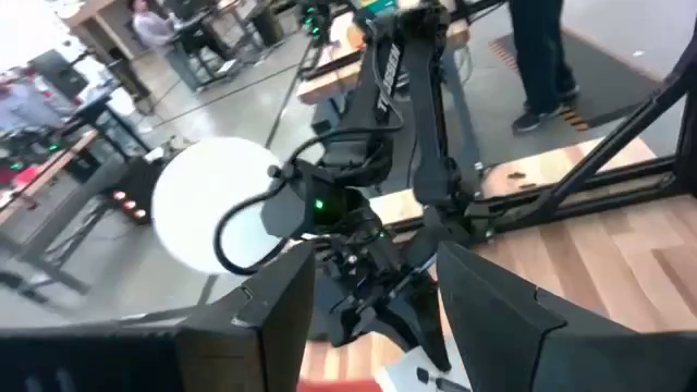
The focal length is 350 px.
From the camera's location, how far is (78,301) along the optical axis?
295.6 cm

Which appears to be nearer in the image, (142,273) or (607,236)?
(607,236)

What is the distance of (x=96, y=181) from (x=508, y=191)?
3905mm

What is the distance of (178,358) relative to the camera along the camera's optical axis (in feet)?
0.12

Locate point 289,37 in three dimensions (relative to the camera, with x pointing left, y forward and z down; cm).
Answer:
(100.8, 571.5, -263.1)

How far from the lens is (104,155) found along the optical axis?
365.4 cm

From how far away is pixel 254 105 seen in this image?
417.6 centimetres

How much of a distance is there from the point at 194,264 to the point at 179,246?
34 mm

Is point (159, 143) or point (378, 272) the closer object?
point (378, 272)

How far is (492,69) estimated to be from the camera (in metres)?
2.62

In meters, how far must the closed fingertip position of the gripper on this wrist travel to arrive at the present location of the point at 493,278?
0.04

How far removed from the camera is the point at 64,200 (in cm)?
328.4

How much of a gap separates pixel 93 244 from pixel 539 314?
447.7 centimetres

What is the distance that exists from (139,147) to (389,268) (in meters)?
4.25

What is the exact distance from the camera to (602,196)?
1.994 feet

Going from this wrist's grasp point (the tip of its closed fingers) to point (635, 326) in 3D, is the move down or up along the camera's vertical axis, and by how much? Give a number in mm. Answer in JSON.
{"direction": "down", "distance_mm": 151}

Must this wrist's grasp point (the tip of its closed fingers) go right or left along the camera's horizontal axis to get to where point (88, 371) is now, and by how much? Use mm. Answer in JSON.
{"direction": "left", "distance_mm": 36}

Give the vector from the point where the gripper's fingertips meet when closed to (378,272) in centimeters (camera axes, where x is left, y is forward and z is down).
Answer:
(-1.5, 21.1, 4.8)

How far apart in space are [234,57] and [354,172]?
5.53m

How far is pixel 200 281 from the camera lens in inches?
96.53

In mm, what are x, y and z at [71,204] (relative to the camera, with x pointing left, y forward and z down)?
(2622, 3271, 46)

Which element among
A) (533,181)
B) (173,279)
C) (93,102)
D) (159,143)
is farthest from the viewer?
(159,143)

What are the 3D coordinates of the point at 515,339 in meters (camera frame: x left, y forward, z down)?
(-0.030, 0.064, 0.026)

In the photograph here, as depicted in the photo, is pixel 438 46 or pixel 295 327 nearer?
pixel 295 327

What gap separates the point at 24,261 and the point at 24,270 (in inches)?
3.40

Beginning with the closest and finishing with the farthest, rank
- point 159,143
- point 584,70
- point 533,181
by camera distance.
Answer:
1. point 533,181
2. point 584,70
3. point 159,143

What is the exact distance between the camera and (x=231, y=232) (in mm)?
469
